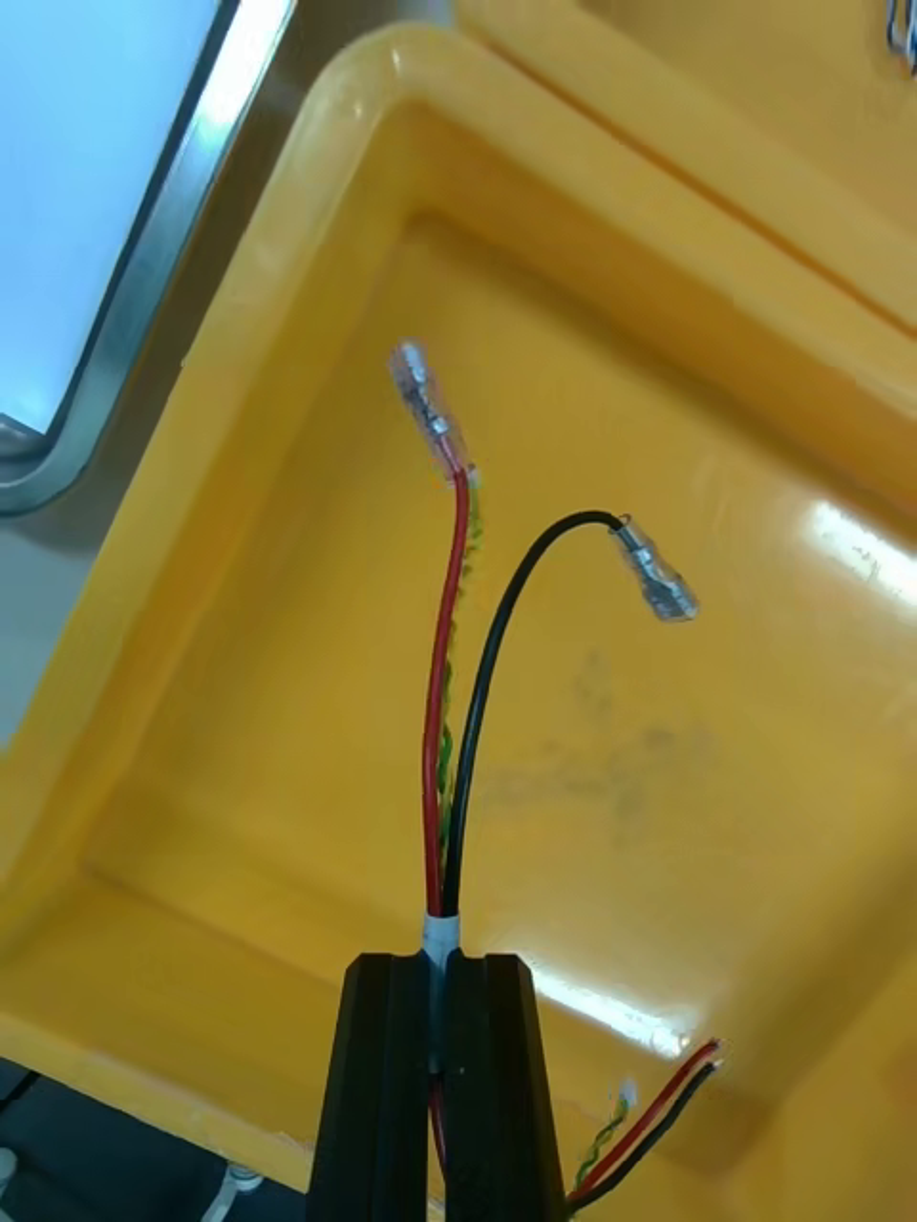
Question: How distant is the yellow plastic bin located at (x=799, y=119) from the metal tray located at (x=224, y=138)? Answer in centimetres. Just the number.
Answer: 16.7

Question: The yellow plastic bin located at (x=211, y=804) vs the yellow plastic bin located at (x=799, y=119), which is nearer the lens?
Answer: yellow plastic bin located at (x=799, y=119)

